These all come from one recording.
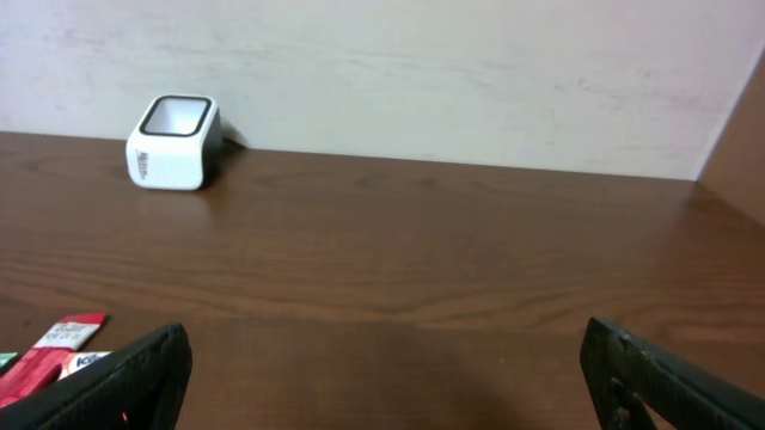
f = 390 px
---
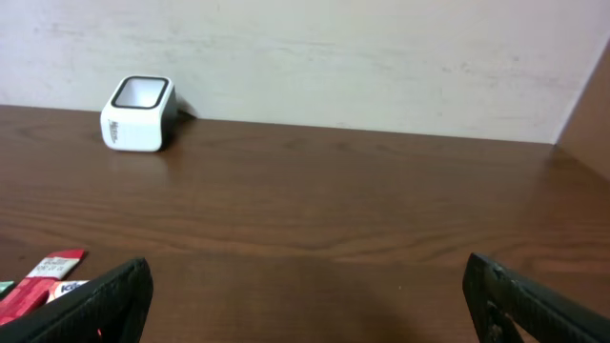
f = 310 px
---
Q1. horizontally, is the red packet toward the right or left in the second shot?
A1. Left

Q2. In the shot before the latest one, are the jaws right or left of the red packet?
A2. Right

